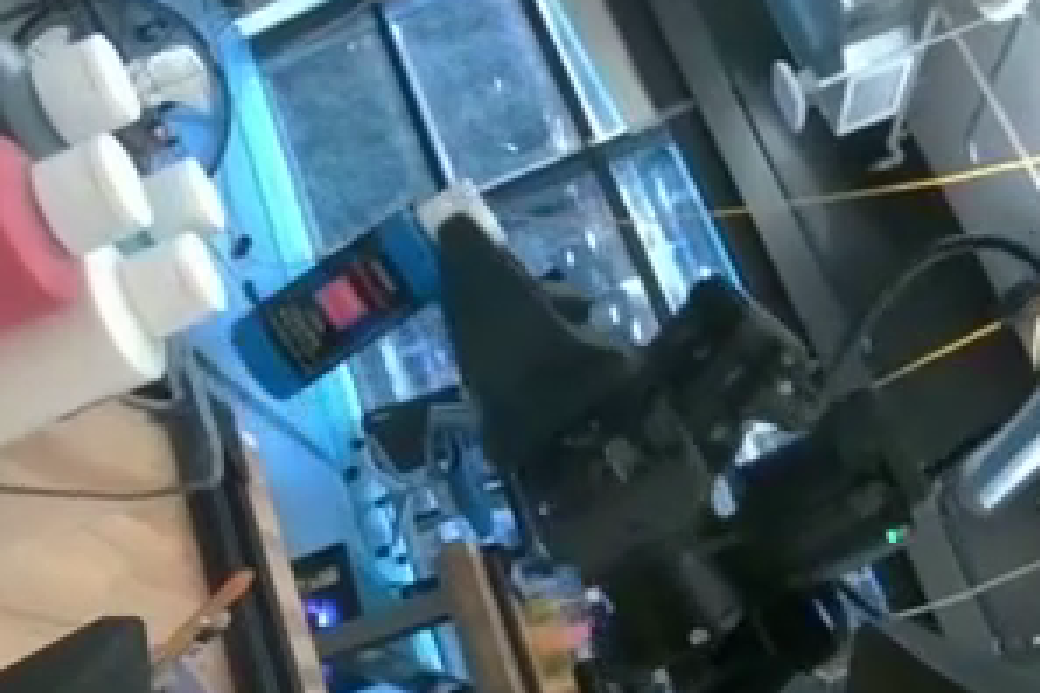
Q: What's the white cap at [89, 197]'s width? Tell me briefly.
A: About 2.8 centimetres, judging by the image.
